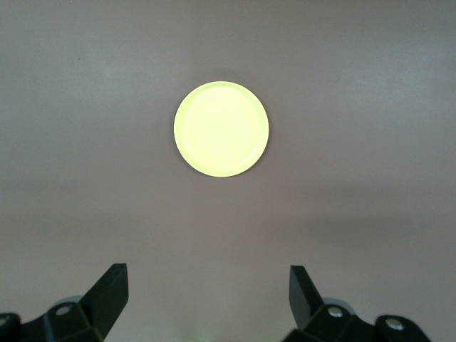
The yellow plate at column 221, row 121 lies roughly forty-one centimetres from the fingertips.
